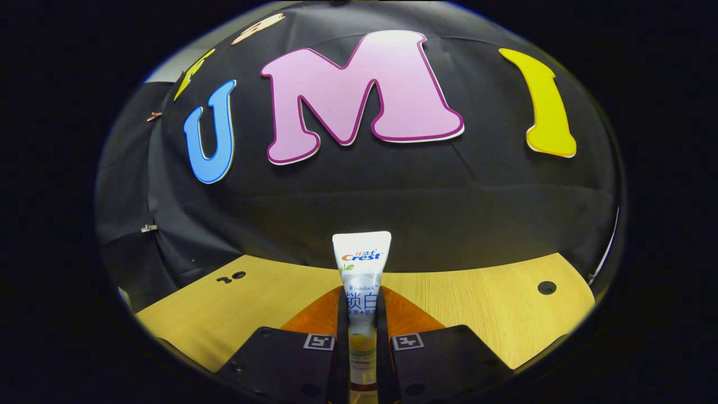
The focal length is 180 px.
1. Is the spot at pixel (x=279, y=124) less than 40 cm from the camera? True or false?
True
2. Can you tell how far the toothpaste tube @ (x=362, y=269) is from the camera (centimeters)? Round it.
13 cm
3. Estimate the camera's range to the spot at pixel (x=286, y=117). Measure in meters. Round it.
0.28 m
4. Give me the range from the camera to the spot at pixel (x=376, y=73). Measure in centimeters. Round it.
22 cm
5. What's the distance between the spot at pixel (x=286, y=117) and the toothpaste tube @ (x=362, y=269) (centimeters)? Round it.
32 cm
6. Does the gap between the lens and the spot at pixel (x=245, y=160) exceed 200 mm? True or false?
True
